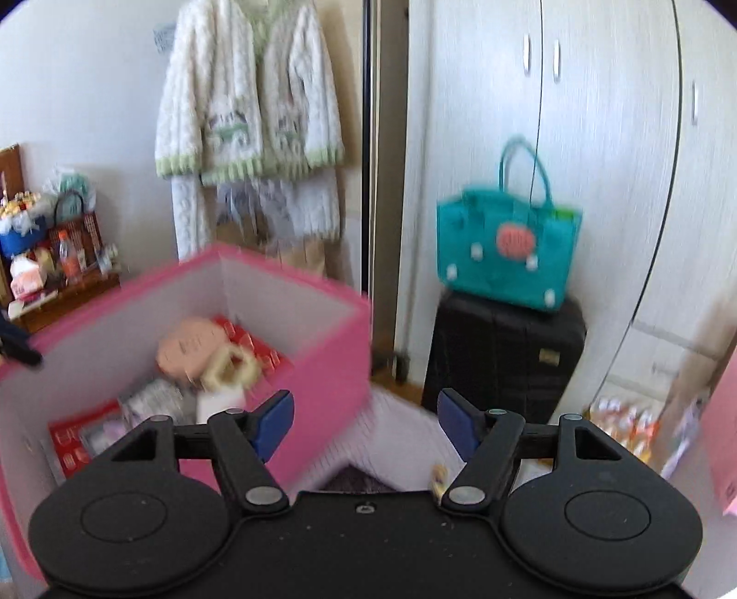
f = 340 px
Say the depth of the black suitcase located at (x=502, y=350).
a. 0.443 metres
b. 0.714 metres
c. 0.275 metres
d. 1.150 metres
b

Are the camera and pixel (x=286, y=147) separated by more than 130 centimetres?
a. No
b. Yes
a

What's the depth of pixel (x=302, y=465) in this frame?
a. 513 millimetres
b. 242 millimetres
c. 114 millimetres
b

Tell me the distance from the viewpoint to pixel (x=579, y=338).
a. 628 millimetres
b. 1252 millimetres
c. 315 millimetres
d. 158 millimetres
a

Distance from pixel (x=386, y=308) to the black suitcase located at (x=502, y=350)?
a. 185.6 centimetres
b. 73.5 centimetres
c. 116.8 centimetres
b

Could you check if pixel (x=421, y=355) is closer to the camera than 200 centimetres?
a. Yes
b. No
a

